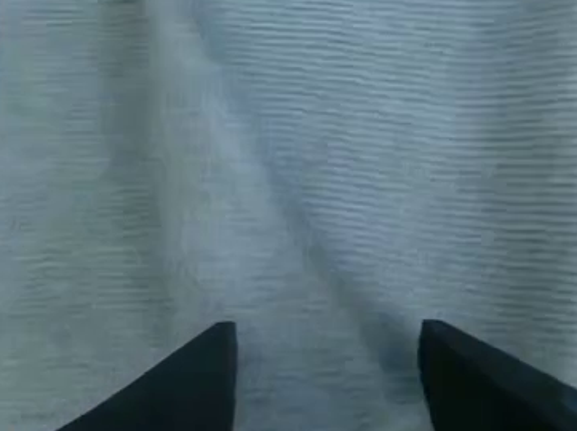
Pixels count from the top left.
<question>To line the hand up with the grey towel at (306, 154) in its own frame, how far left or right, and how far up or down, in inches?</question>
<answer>left: 0.2 in and up: 1.3 in</answer>
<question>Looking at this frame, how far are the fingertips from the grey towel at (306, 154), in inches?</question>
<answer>1.9 in</answer>
